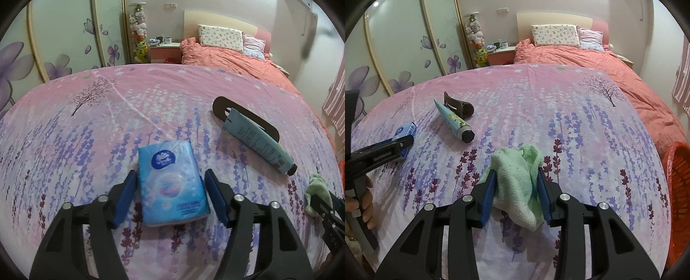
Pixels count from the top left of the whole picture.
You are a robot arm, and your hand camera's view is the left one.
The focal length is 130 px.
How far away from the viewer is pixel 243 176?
126 millimetres

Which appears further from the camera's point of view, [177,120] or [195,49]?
[195,49]

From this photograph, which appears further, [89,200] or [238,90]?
[238,90]

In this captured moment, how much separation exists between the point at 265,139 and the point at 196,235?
0.12 m

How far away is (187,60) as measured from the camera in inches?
42.08

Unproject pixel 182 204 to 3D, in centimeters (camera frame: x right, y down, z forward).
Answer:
(0.8, 4.7, 9.0)

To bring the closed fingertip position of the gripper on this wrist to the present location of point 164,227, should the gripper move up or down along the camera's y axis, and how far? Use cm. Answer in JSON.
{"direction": "down", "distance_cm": 4.0}

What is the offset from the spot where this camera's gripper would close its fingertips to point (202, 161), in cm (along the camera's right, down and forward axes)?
(3.3, -1.3, 0.8)

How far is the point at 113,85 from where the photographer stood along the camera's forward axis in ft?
0.77

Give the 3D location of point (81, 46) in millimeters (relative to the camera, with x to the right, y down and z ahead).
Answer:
(-776, -808, 716)

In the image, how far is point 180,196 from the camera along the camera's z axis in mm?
93

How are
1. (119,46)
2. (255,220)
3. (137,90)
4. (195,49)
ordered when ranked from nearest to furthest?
(255,220) < (137,90) < (195,49) < (119,46)

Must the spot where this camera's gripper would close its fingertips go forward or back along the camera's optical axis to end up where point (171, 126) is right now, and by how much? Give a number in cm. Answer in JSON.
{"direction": "forward", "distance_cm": 3.6}

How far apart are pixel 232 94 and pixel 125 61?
2065 millimetres

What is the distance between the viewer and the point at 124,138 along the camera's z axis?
0.15 metres

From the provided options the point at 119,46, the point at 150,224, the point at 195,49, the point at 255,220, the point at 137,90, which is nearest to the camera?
the point at 255,220

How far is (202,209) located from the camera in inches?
3.44

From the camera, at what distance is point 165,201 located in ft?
0.30

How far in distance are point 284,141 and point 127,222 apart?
23.8cm

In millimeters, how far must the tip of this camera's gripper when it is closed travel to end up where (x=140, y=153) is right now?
39

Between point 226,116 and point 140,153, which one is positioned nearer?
point 140,153

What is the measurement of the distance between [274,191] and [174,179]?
122mm

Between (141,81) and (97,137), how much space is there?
0.15 meters

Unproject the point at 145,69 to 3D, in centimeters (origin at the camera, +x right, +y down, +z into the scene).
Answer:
(-6.3, -16.9, 28.0)

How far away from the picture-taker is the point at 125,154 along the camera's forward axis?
141 mm

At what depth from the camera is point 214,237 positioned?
90 millimetres

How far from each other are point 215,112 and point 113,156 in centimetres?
14.8
